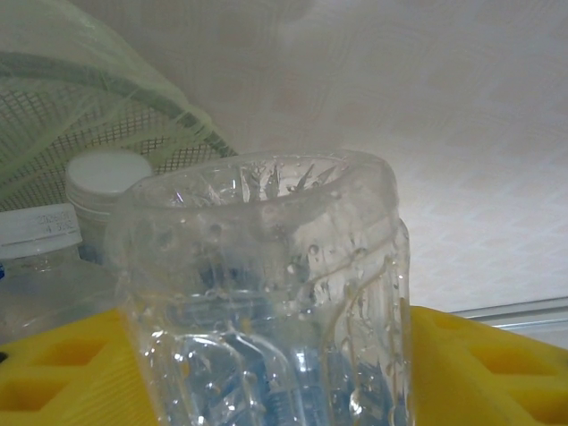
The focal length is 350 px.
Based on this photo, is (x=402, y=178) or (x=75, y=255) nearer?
(x=75, y=255)

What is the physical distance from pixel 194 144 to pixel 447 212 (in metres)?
0.29

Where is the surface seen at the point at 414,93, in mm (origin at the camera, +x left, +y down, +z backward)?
(-93, -85, -248)

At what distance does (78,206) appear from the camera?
0.15 metres

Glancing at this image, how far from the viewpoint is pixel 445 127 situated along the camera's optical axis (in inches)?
10.71

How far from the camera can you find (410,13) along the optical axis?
203 millimetres

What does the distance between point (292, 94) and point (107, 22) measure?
128mm

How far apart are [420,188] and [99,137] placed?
10.98 inches

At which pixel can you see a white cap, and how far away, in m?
[108, 177], 0.160 m

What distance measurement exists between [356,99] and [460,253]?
284mm

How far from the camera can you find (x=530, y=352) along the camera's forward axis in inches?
2.65

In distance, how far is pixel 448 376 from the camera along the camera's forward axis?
0.07m

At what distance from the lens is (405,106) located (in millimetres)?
258

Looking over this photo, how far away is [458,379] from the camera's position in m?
0.07

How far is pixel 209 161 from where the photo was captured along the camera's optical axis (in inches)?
8.01

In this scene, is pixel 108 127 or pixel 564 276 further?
pixel 564 276

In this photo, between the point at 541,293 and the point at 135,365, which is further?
the point at 541,293

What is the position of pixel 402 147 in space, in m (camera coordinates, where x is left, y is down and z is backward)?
(-0.099, -0.055, -0.293)
